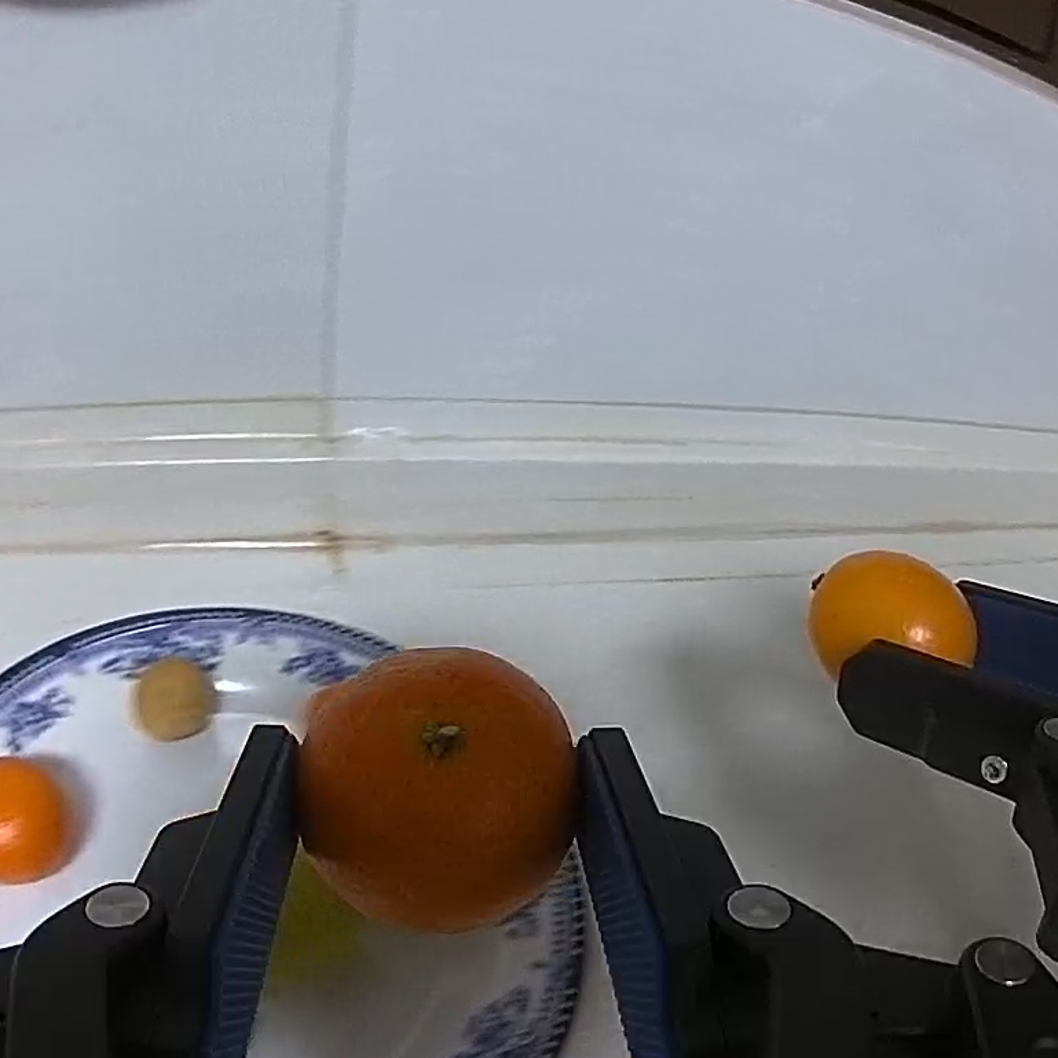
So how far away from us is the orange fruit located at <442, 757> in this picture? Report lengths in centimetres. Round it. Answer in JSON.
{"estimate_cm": 10}
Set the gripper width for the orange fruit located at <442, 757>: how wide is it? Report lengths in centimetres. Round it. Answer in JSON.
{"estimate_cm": 4}
